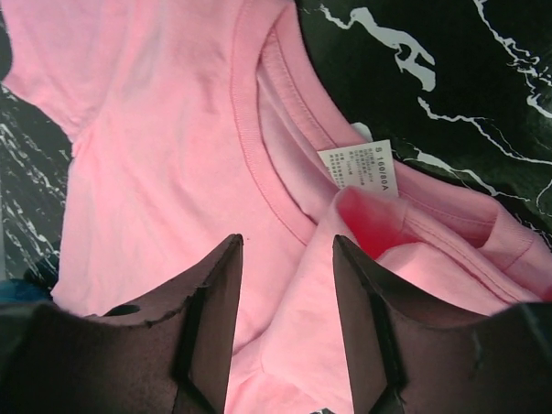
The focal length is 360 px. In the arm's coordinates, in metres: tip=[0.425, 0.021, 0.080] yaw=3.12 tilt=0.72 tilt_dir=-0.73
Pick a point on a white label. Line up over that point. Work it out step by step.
White label: at (363, 166)
Going straight down, the gripper lands at: (336, 205)
Gap right in the image: about 0.006 m
Gap up in the image: about 0.016 m
Image right, in the arm's axes = (cos(yaw), sin(yaw)) = (cos(3.12), sin(3.12)) = (-1.000, 0.022)
Image up, in the arm's axes = (-sin(yaw), cos(yaw)) = (-0.022, -1.000)
Move = gap right * image right + gap up * image up = 0.006 * (-1.000, 0.022) + 0.016 * (-0.022, -1.000) = (-0.006, -0.016) m
New position = tip + move = (0.425, 0.021) + (-0.006, -0.016) = (0.419, 0.005) m
Length of the move = sqrt((-0.006)^2 + (-0.016)^2) = 0.017 m
Lined up before the move (within 0.02 m)? 0.017 < 0.02, so yes
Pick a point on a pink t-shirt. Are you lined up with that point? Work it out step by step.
Pink t-shirt: at (180, 86)
Going straight down, the gripper lands at: (336, 205)
Gap right in the image: about -0.131 m
Gap up in the image: about 0.049 m
Image right, in the arm's axes = (cos(yaw), sin(yaw)) = (cos(3.12), sin(3.12)) = (-1.000, 0.022)
Image up, in the arm's axes = (-sin(yaw), cos(yaw)) = (-0.022, -1.000)
Move = gap right * image right + gap up * image up = -0.131 * (-1.000, 0.022) + 0.049 * (-0.022, -1.000) = (0.130, -0.052) m
New position = tip + move = (0.425, 0.021) + (0.130, -0.052) = (0.555, -0.031) m
Length of the move = sqrt(0.130^2 + (-0.052)^2) = 0.140 m
Lined up (within 0.02 m)? 0.140 >= 0.02, so no
